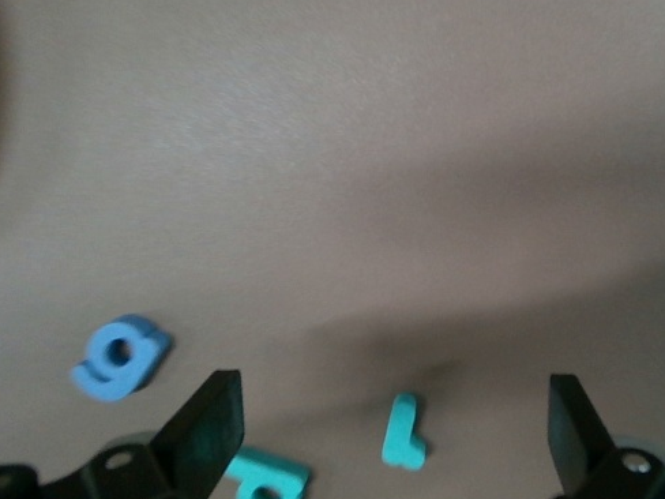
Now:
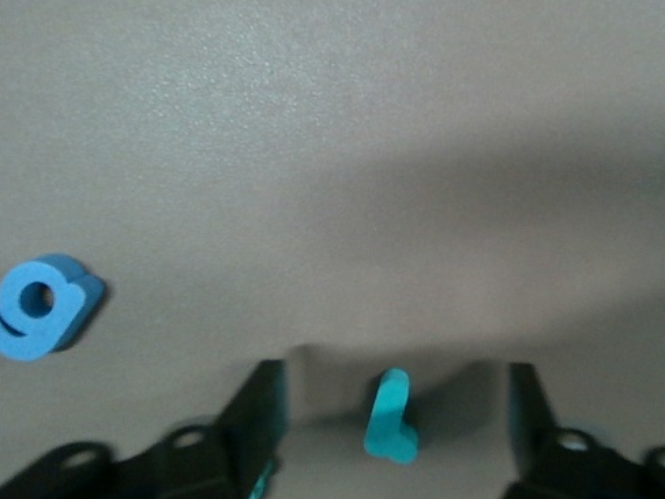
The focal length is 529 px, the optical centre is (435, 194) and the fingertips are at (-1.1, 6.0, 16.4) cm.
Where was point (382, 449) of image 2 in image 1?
[396, 457]
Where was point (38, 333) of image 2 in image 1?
[120, 379]
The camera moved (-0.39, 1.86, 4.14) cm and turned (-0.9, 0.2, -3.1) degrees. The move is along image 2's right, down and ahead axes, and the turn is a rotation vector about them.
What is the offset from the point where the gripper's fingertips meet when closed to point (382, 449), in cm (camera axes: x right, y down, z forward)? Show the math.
In image 1: (396, 457)
Lens distortion: small
Corrected for the turn = (396, 457) rotated by (0.9, -0.2, 3.1) degrees = (381, 444)
Shift in y = 444 - 449 = -5 px, too small to triangulate
Estimated depth ≈ 15.8 cm
Right of the camera = (x - centre x) × depth / focal length = (382 - 435) × 15.8 / 529 = -1.6 cm
Down from the camera = (y - centre y) × depth / focal length = (449 - 194) × 15.8 / 529 = 7.6 cm
From the fingertips = (right, down, depth) - fingertips = (-1.6, 7.6, 15.8) - (-1.1, 6.0, 16.4) = (-0.5, 1.6, -0.6) cm
Between the fingers? maybe
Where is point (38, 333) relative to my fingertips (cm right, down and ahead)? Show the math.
In image 1: (120, 379)
Lens distortion: small
Corrected for the turn = (120, 379) rotated by (0.9, -0.2, 3.1) degrees = (110, 353)
Shift in x = 110 - 38 = 72 px
Pixels from centre = 110 - 435 = -325 px
Depth = (focal length × move right - pixels from centre × move ahead) / shift = (529 × (-0.39) - (-325) × 4.14) / 72 = (-206.31 - (-1345.5)) / 72 = 1139.19 / 72 = 15.8 cm
Right of the camera ≈ -12.0 cm
Down from the camera ≈ 4.2 cm
From the fingertips = (right, down, depth) - fingertips = (-12.0, 4.2, 15.8) - (-1.1, 6.0, 16.4) = (-10.9, -1.8, -0.6) cm
Between the fingers? no
